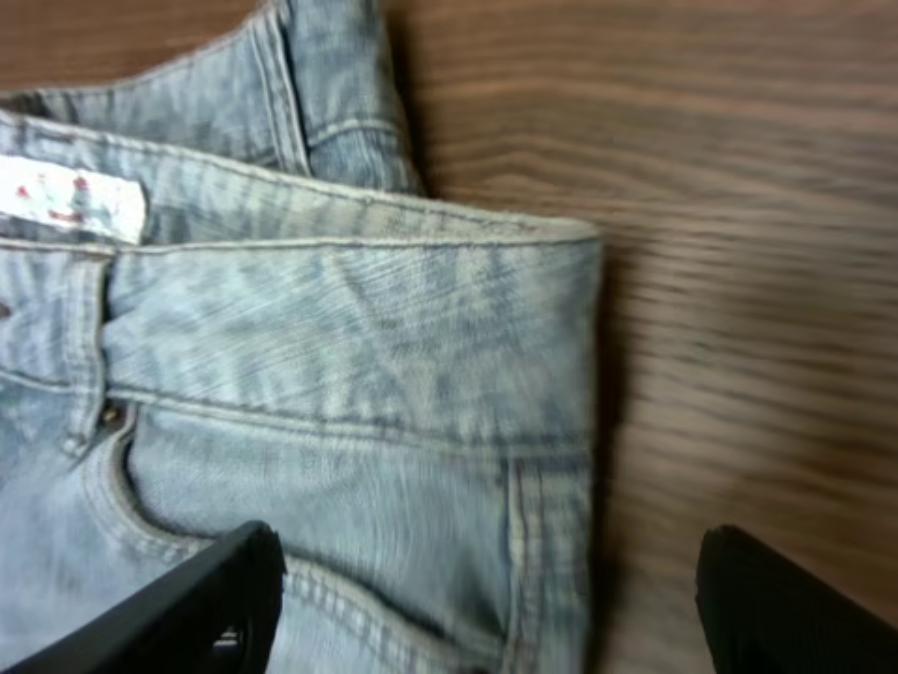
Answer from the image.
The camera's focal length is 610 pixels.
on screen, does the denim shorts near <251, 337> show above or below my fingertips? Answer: Above
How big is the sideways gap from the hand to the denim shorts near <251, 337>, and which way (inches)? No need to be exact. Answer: Left by 2 inches
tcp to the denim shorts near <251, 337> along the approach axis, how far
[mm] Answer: 60 millimeters
